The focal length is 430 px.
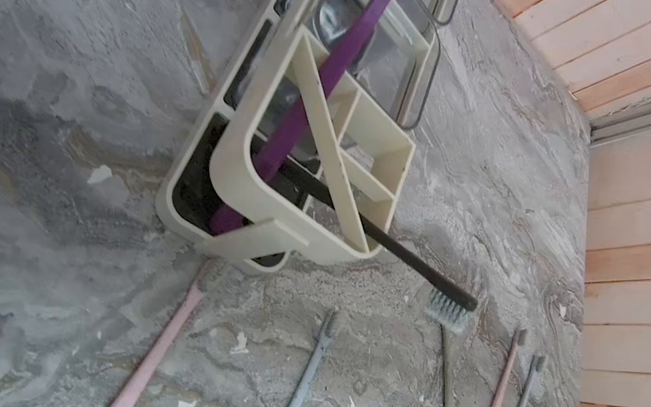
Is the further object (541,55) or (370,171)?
(541,55)

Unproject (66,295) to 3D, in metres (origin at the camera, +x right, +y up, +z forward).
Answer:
(-0.126, -0.045, 0.234)

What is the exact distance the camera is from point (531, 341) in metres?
0.470

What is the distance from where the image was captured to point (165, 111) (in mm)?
281

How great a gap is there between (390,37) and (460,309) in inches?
5.96

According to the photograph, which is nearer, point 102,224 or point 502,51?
point 102,224

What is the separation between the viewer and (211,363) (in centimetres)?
26.5

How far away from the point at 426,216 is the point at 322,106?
0.224m

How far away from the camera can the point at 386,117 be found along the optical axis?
0.723 feet

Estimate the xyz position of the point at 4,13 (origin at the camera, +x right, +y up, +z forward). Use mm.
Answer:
(-150, 83, 247)

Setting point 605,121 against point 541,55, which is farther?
point 605,121

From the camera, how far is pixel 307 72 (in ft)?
0.654

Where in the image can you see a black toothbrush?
(409, 262)

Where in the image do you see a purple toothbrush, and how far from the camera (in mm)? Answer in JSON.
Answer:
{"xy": [357, 29], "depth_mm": 191}

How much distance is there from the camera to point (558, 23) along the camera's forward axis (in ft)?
1.884

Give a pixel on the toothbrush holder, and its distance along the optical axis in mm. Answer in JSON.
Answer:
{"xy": [250, 188], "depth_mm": 182}

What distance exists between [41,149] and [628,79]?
28.73 inches

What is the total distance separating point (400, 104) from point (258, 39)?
11.4 cm

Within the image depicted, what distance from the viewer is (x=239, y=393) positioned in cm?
27.0

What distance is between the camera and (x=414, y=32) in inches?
10.18
